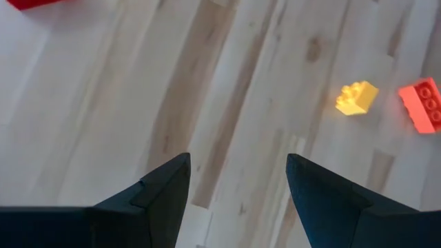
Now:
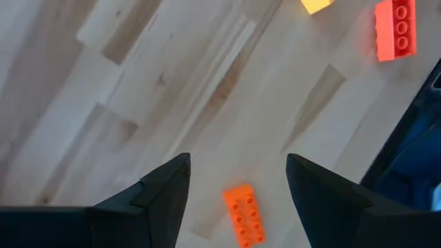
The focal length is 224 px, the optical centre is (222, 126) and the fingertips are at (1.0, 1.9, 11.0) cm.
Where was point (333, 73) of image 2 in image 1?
[382, 155]
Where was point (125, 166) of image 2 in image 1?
out of view
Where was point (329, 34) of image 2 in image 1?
[368, 126]
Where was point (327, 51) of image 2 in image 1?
[370, 138]
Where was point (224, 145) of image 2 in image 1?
out of view
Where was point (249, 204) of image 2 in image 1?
out of view
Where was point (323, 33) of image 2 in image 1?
[362, 125]
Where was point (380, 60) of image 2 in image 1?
[420, 132]
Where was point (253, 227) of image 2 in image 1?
out of view
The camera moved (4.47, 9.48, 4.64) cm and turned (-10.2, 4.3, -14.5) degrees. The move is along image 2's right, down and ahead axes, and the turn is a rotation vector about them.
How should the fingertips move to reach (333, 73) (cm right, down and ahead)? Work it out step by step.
In image 1: (382, 155)
Lens distortion: small
Corrected for the turn = (382, 155) rotated by (10.2, -4.3, 14.5) degrees = (348, 149)
Disparity in y = 149 - 73 = 76 px
Pixels from centre = 149 - 126 = 23 px
Depth = (focal length * move down - pixels from centre * move ahead) / disparity = (224 * 9.48 - 23 * 4.64) / 76 = (2123.52 - 106.72) / 76 = 2016.8 / 76 = 26.5 cm
Right of the camera ~ 13.4 cm
Down from the camera ~ -6.3 cm
From the fingertips = (right, down, depth) - fingertips = (13.4, -6.3, 26.5) - (1.0, 1.9, 11.0) = (12.4, -8.2, 15.5) cm
Between the fingers? no
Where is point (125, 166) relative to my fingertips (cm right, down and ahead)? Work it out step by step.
In image 1: out of view, so can't triangulate
Estimated depth ~ 22.6 cm
Right of the camera = (x - centre x) * depth / focal length = (125 - 222) * 22.6 / 224 = -9.8 cm
Down from the camera = (y - centre y) * depth / focal length = (166 - 126) * 22.6 / 224 = 4.0 cm
From the fingertips = (right, down, depth) - fingertips = (-9.8, 4.0, 22.6) - (1.0, 1.9, 11.0) = (-10.8, 2.1, 11.6) cm
Between the fingers? no
